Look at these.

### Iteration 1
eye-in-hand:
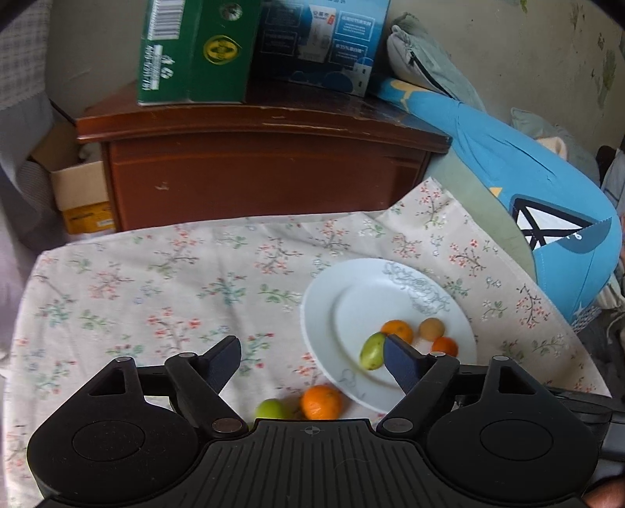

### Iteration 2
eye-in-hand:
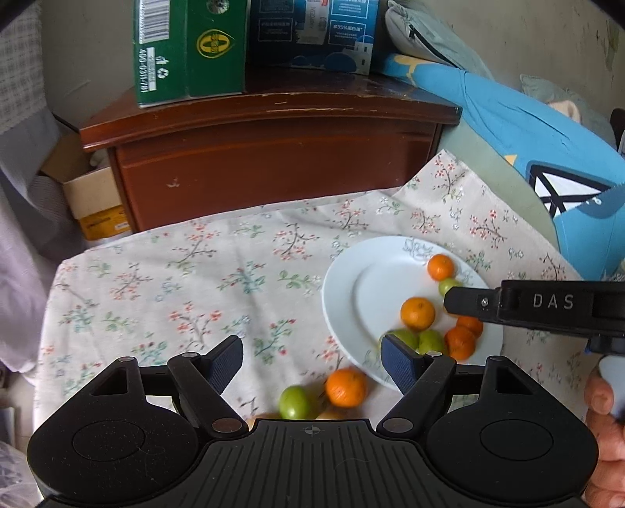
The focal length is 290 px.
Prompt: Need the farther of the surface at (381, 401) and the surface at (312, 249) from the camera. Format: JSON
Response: {"value": "surface at (312, 249)"}

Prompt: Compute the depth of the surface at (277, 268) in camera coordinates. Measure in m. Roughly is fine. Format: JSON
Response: {"value_m": 0.32}

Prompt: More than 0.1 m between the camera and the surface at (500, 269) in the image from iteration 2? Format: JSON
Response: {"value": true}

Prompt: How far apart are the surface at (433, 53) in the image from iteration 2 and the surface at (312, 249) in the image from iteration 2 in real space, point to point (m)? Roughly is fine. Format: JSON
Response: {"value_m": 0.39}

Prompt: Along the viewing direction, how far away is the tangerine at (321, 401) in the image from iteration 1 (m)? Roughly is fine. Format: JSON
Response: {"value_m": 0.21}

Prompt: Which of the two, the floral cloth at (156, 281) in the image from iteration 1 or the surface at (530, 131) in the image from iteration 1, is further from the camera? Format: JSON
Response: {"value": "surface at (530, 131) in the image from iteration 1"}

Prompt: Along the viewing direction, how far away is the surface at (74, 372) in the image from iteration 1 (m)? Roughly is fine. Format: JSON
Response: {"value_m": 0.19}

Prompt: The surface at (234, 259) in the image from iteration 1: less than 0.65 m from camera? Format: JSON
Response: {"value": true}

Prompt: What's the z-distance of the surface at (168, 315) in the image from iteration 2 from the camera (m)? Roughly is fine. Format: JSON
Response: {"value_m": 0.27}

